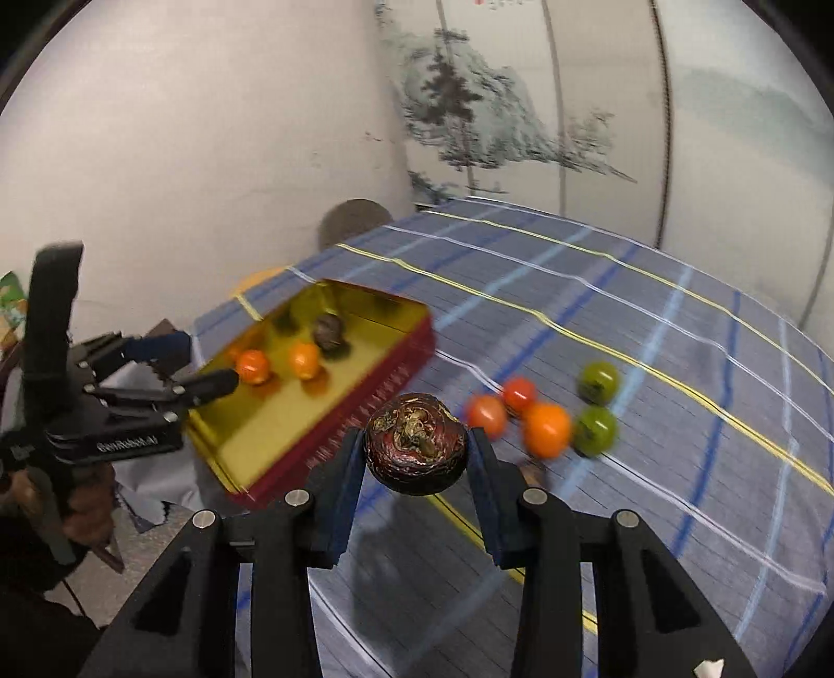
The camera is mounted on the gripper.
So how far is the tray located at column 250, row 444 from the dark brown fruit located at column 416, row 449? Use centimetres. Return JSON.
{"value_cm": 22.9}
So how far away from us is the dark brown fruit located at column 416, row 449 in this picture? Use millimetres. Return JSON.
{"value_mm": 104}
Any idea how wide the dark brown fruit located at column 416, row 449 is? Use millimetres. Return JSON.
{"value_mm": 37}
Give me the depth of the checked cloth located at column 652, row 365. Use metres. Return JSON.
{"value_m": 0.254}
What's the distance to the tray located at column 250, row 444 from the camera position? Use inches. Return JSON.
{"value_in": 10.4}
